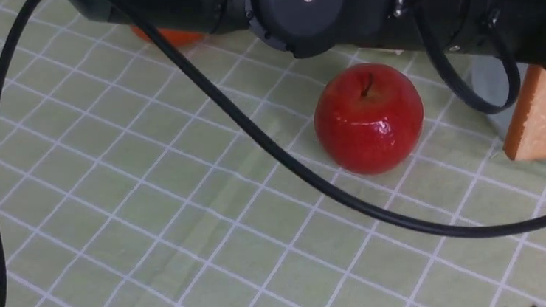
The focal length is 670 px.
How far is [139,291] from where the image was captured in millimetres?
491

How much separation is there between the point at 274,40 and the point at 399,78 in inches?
7.61

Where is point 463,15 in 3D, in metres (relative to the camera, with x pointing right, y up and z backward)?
(0.097, 0.070, -0.353)

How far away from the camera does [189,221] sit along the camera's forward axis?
0.527m

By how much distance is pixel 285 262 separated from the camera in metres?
0.491

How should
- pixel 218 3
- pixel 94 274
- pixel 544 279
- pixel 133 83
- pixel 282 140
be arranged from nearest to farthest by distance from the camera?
1. pixel 218 3
2. pixel 544 279
3. pixel 94 274
4. pixel 282 140
5. pixel 133 83

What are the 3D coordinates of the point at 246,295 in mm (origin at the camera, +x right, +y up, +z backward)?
(-19, -103, -477)

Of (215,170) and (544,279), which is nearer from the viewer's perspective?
(544,279)

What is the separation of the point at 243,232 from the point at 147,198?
0.090 metres

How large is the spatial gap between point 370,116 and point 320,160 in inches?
3.12

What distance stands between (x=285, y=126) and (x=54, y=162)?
0.675 feet

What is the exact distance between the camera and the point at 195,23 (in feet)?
1.058

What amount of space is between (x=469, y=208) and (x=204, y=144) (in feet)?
0.735

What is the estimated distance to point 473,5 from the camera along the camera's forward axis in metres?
0.349

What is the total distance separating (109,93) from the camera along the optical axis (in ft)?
2.078

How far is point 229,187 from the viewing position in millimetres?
542

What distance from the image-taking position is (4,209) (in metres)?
0.561

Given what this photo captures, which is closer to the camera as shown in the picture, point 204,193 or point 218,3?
point 218,3

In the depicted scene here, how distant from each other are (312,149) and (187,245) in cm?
13.1

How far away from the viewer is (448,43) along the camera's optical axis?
366mm

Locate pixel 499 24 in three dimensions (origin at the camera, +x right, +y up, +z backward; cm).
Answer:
(11.7, 6.6, -35.6)

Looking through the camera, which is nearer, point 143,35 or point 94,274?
point 94,274

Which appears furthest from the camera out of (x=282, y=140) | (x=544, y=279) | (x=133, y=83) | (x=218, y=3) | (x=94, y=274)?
(x=133, y=83)
